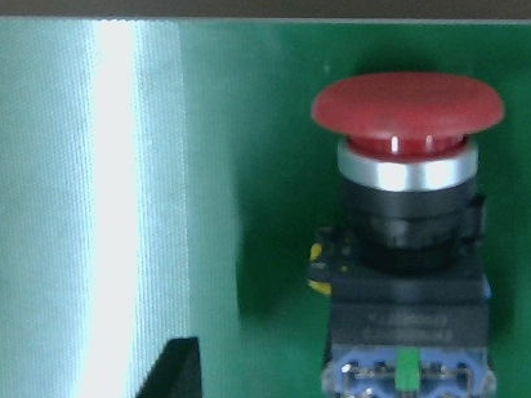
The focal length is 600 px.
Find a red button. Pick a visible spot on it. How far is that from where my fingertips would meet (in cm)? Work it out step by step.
Where the fingertips would meet: at (379, 348), depth ≈ 16.0 cm
Red button: at (393, 113), depth ≈ 12.4 cm
Ahead = object depth - fingertip depth = 12.4 - 16.0 = -3.6 cm
Right of the fingertips ≈ 0.0 cm
Down from the fingertips ≈ -6.2 cm
Straight-line distance = √(ahead² + right² + down²) = √((-3.6)² + 0.0² + (-6.2)²) = 7.2 cm
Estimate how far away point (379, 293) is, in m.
0.130
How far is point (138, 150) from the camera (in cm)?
15.2
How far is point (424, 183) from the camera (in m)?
0.125
